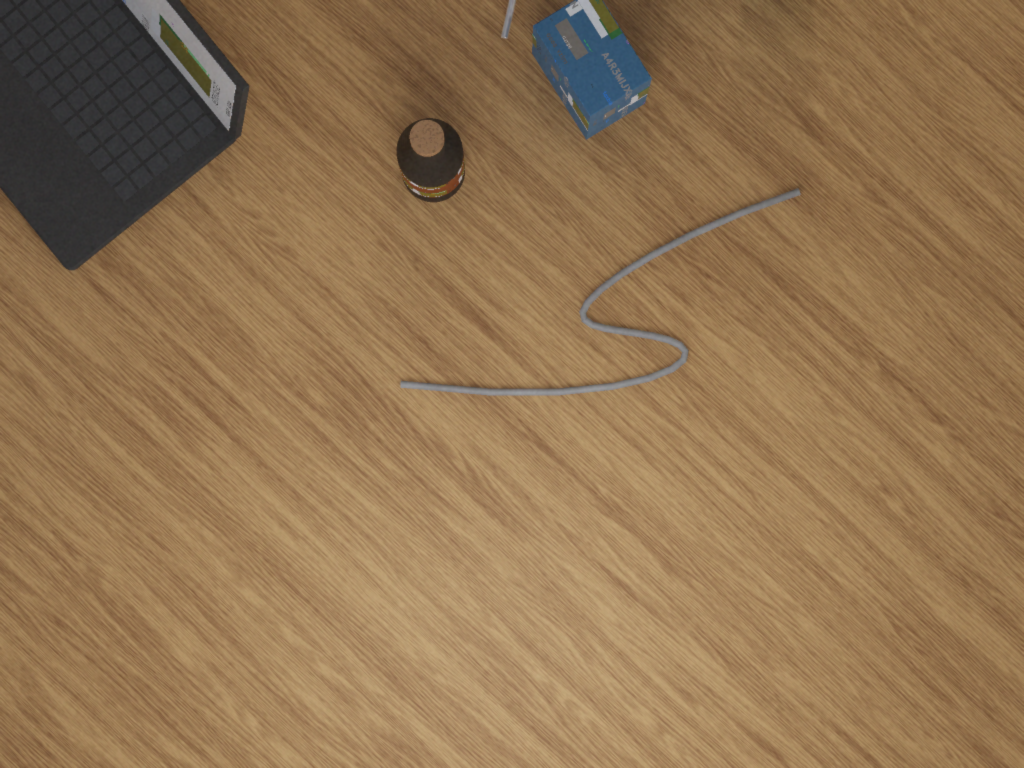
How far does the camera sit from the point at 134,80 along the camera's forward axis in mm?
2999

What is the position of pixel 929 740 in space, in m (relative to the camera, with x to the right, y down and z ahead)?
(0.389, 0.332, 2.975)

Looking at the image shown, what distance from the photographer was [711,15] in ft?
9.89

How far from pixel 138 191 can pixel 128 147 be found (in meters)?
0.04

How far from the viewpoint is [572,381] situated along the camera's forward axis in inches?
117.92

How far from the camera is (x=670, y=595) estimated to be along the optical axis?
298.3 centimetres

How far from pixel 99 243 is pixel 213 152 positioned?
13.7 cm

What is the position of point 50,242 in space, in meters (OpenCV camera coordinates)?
(-0.432, -0.132, 2.991)

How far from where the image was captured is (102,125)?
9.832ft

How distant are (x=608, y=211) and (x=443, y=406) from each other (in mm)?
240

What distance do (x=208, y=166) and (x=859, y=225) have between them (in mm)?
615

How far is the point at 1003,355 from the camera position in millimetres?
2997

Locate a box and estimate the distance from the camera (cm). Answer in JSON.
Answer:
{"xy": [590, 64], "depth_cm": 285.8}

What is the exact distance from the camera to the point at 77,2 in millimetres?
3004

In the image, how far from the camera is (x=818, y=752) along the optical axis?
9.758 ft
